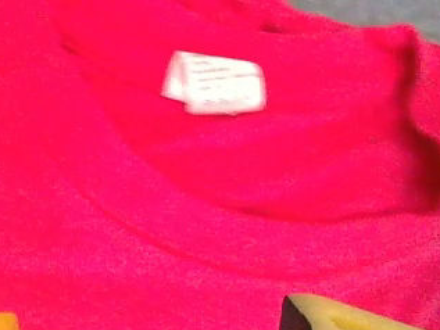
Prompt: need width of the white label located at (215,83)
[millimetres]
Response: 18 millimetres

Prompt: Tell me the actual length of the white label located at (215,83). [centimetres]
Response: 3.4 centimetres

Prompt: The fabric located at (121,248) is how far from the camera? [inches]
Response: 6.7 inches

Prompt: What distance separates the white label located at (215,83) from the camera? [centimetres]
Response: 17.2 centimetres

